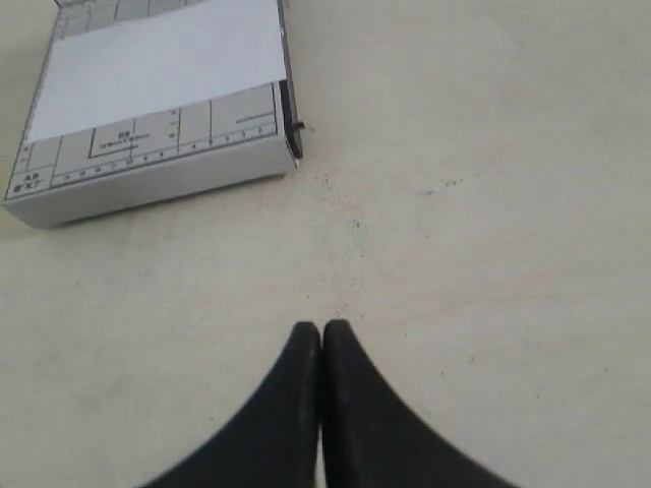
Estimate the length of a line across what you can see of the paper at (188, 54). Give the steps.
Physical span ≈ 17.4 cm
Edge pixels: (41, 92), (280, 32)
Apparent span = √((280 − 41)² + (92 − 32)²) = 246 px
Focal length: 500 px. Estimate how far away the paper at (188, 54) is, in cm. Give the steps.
Distance from the camera = focal length × physical span ÷ apparent span = 500 × 17.4 ÷ 246 = 35.4 cm
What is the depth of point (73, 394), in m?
0.267
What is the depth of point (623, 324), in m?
0.223
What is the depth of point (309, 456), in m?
0.067
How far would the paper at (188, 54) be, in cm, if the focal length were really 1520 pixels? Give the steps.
Distance from the camera = focal length × physical span ÷ apparent span = 1520 × 17.4 ÷ 246 = 107.5 cm
